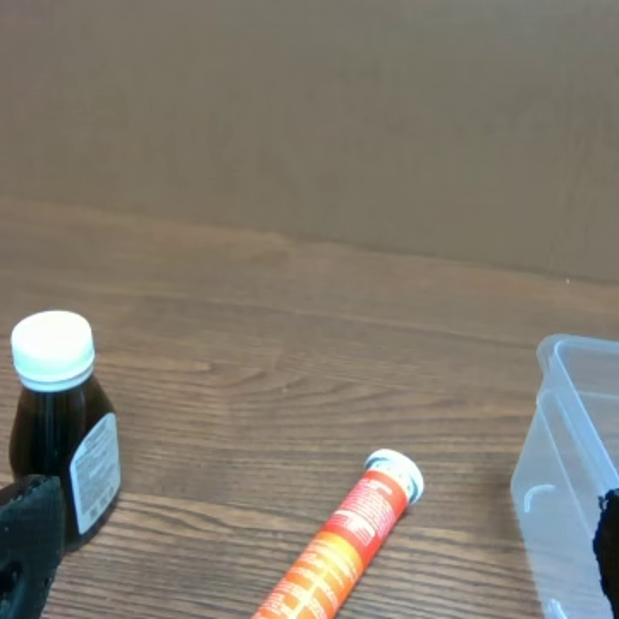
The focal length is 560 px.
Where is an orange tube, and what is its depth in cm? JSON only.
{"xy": [313, 590], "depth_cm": 22.8}
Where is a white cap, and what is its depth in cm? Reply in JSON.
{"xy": [54, 337], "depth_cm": 21.6}
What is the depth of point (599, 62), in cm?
51.5
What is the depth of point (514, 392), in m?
0.419
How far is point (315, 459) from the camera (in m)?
0.331
